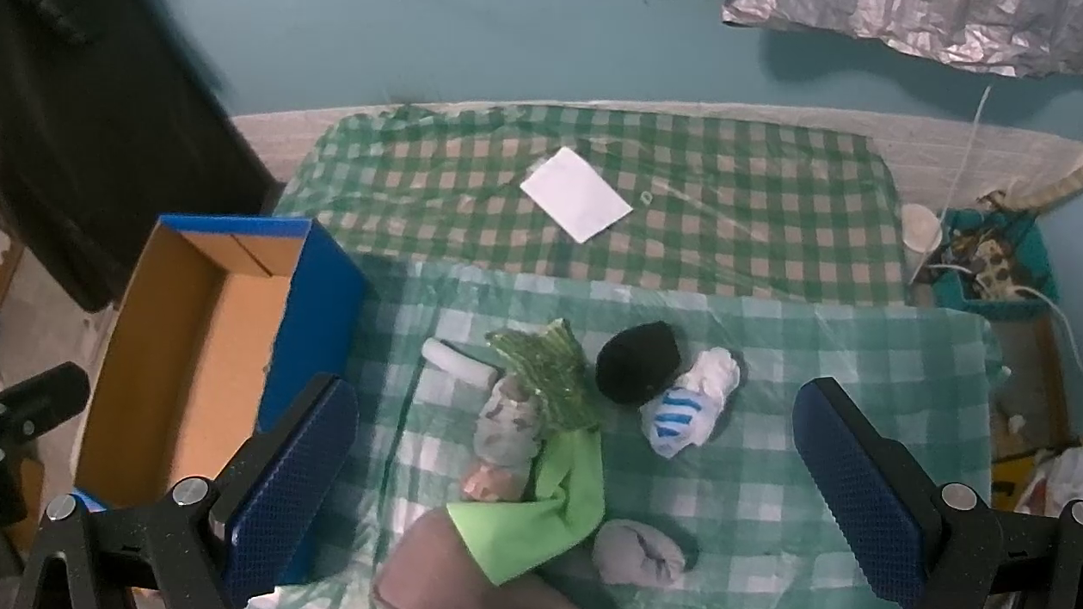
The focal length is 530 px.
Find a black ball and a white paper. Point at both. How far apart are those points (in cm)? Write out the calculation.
Black ball: at (639, 359), depth ≈ 38.2 cm
White paper: at (576, 193), depth ≈ 92.9 cm
Gap in the image plane ≈ 16.6 cm
Depth gap = 92.9 − 38.2 = 54.7 cm
Straight-line distance = √(gap in the image plane² + depth gap²) = √(16.6² + 54.7²) = 57.2 cm
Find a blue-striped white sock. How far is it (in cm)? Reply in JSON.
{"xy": [686, 408], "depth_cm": 36.0}
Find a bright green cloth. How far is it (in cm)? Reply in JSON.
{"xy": [548, 515], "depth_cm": 34.5}
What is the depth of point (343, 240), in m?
0.953
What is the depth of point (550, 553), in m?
0.315
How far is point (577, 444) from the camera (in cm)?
38.5
